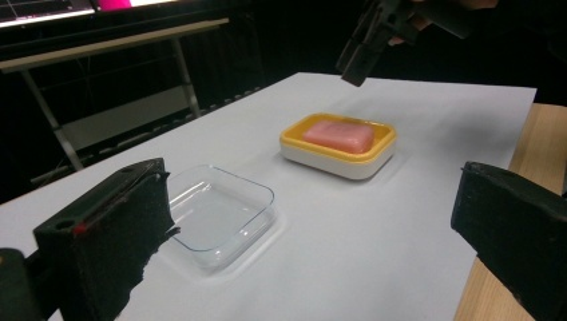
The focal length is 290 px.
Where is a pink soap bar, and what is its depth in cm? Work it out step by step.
Pixel: (347, 137)
Edge pixels: (305, 132), (372, 140)
Apparent size = √((372 − 305)² + (140 − 132)²) = 67 px
Physical size ≈ 7.9 cm
Depth = focal length × physical size / apparent size = 290 × 7.9 / 67 = 34.2 cm
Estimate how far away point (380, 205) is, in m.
0.290
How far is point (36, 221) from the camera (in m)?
0.344
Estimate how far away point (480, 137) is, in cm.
37.6
